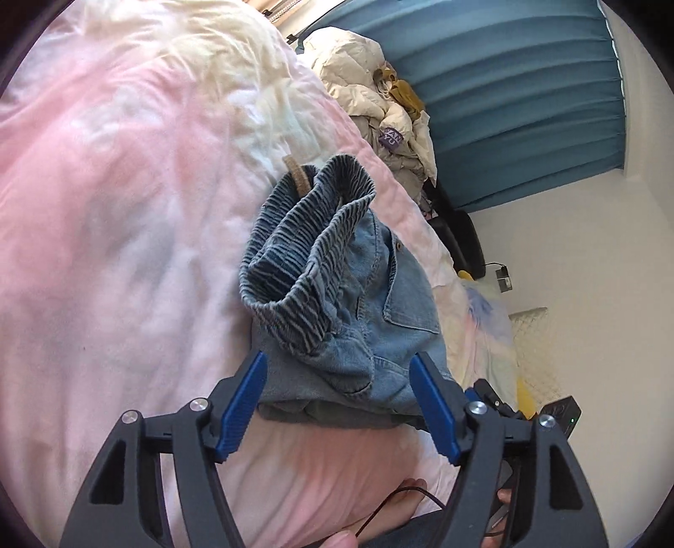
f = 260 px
[INFO] the spot at x=309, y=386 range from camera: 18 cm.
[INFO] the spot at x=496, y=283 range from camera: 151 cm.
[INFO] the spot at x=358, y=239 range from camera: 26 cm.
[INFO] the spot at x=483, y=213 range from camera: 178 cm.
[INFO] the spot at x=427, y=287 range from camera: 39 cm.
[INFO] the spot at x=353, y=152 range from camera: 42 cm.
[INFO] camera range to the spot at x=494, y=216: 171 cm.
